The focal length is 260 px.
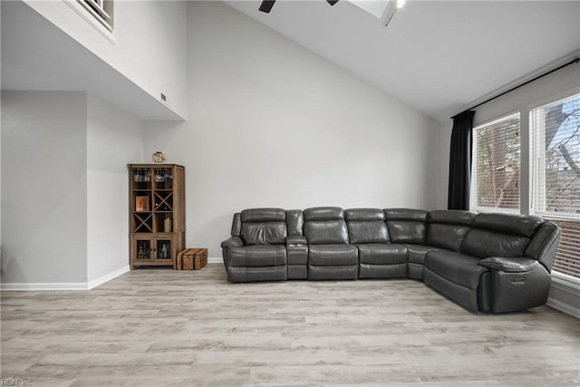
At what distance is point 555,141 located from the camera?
2.97 metres

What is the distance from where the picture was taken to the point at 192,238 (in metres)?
4.74

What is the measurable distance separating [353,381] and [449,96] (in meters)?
4.34

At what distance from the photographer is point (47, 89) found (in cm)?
335

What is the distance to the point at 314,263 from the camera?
3.75m

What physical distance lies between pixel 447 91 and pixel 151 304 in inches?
203

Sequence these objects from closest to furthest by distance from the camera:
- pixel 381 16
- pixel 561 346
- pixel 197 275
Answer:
1. pixel 561 346
2. pixel 381 16
3. pixel 197 275

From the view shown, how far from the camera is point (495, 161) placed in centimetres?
389

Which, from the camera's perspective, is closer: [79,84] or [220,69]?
[79,84]

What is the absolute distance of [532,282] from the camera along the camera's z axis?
2.63 m

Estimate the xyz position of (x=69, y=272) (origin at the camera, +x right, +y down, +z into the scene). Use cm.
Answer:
(-293, 105, 340)

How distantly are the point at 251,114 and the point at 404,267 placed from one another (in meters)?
3.68

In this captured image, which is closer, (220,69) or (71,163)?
(71,163)

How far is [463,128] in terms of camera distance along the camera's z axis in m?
4.27

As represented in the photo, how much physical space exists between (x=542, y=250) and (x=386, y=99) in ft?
11.0

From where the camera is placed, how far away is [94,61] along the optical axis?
2533 millimetres

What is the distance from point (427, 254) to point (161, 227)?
171 inches

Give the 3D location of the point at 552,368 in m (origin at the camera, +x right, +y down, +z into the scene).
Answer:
(1.93, 1.28, 1.88)

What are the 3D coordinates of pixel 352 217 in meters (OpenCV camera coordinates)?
(1.11, 0.43, 4.49)

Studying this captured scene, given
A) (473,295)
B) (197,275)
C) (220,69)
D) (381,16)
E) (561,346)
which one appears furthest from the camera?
(220,69)

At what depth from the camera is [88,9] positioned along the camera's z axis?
231cm

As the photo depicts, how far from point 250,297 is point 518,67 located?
14.1ft

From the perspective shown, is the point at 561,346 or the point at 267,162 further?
the point at 267,162
